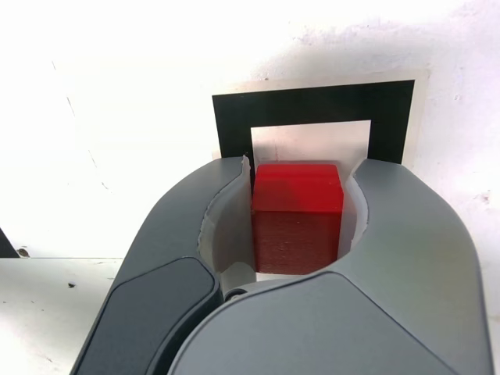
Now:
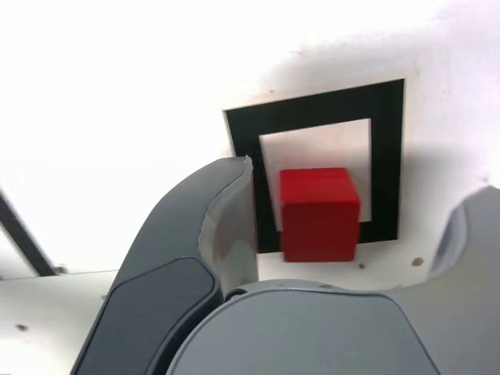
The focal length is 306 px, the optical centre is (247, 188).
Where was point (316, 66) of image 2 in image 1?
[320, 56]
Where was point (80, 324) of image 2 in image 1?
[43, 312]
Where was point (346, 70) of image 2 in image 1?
[352, 64]
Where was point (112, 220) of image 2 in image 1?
[83, 205]
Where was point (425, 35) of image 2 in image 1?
[443, 33]
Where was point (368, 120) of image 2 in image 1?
[369, 122]
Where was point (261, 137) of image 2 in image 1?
[252, 129]
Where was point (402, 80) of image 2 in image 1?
[412, 82]
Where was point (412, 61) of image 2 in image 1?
[425, 61]
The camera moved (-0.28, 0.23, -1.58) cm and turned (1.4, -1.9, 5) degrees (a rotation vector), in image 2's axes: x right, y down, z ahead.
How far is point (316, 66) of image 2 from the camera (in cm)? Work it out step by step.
In image 1: (320, 56)
Lens distortion: small
Corrected for the turn = (320, 56) rotated by (-1.4, 1.9, -5) degrees = (319, 58)
Disparity in y = 58 − 66 = -8 px, too small to triangulate
Estimated depth ≈ 15.8 cm
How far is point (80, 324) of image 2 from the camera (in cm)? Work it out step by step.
In image 1: (43, 312)
Lens distortion: small
Corrected for the turn = (43, 312) rotated by (-1.4, 1.9, -5) degrees = (67, 335)
Disparity in x = 67 − 80 = -13 px
Pixels from centre = 67 − 247 = -180 px
Depth = (focal length × move right − pixels from centre × move ahead) / disparity = (306 × (-0.28) − (-180) × (-1.58)) / (-13) = (-85.68 − 284.4) / (-13) = -370.08 / (-13) = 28.5 cm
